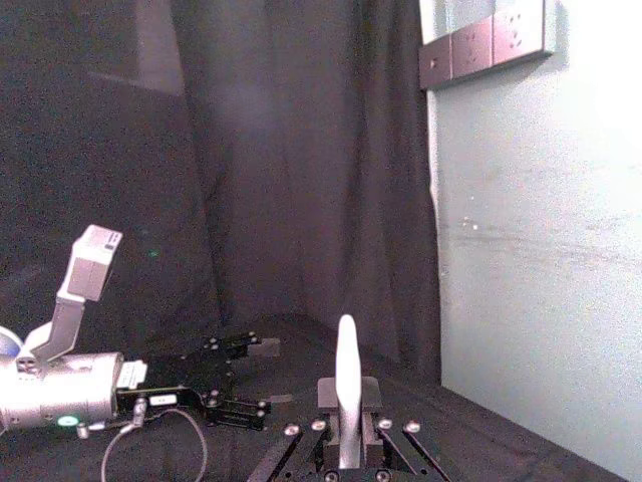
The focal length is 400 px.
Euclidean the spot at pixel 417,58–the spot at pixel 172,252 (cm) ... 61.1
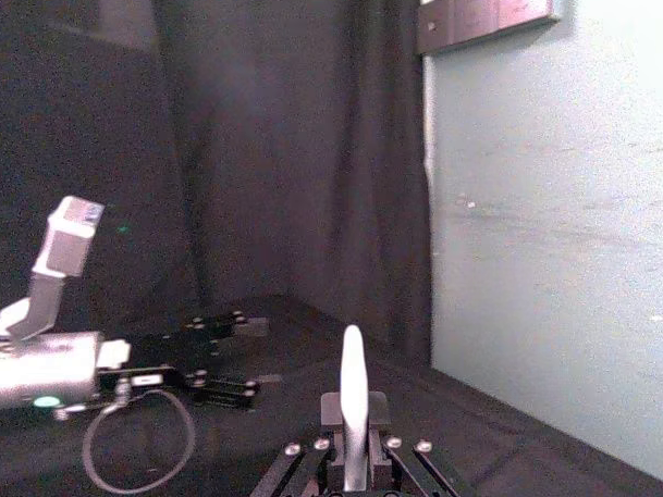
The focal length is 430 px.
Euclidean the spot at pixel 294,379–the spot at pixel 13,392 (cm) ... 30.8
